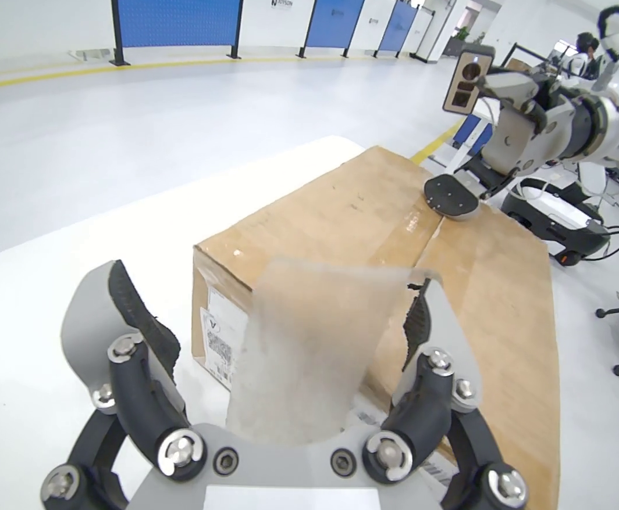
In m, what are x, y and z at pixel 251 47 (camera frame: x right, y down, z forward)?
(-0.711, -2.541, 3.389)

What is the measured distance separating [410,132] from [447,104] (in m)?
3.171

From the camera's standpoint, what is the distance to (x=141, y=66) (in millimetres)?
2385

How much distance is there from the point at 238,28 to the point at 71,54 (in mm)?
1756

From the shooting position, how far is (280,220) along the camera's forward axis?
0.698 ft

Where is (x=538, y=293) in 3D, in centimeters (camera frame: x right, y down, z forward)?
(20.7, 3.4, 26.0)

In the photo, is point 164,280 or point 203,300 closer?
point 203,300

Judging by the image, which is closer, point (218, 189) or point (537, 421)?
point (537, 421)

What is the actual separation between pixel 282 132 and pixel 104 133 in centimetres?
125.6

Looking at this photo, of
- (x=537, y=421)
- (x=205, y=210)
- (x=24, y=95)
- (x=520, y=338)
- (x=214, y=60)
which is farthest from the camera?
(x=214, y=60)

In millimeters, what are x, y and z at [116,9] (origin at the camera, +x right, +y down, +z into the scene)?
(-1533, -1989, 2038)

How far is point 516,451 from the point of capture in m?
0.152

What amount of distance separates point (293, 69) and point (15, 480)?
13.727 ft

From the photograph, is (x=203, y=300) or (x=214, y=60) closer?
(x=203, y=300)

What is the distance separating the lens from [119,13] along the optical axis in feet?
6.798

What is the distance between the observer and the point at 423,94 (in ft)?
14.953

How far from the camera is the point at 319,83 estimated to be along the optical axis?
11.212ft

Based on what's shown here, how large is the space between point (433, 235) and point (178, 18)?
3.375 metres

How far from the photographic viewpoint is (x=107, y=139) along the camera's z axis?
1556 mm

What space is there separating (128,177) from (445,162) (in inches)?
105.93

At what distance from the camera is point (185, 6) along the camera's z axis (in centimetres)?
245.4

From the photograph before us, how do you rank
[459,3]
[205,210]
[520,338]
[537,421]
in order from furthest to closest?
[459,3] → [205,210] → [520,338] → [537,421]

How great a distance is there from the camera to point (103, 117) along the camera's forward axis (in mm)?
1692
